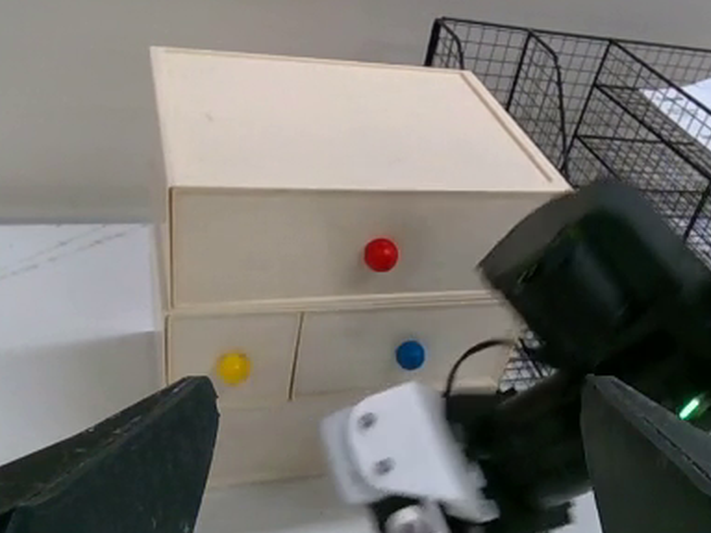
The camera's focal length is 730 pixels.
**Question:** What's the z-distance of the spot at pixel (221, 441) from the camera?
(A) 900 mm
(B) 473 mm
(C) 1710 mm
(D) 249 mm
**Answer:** (B) 473 mm

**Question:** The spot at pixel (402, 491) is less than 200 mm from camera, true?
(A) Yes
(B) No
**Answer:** (B) No

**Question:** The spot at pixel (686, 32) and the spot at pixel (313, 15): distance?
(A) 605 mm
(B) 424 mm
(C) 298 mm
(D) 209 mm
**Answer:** (B) 424 mm

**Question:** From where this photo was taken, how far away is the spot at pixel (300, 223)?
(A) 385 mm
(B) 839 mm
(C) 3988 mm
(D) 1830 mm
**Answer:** (A) 385 mm

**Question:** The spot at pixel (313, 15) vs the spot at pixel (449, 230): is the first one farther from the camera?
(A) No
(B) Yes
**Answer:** (B) Yes

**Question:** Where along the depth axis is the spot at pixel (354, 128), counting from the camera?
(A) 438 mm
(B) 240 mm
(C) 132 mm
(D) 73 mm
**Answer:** (A) 438 mm

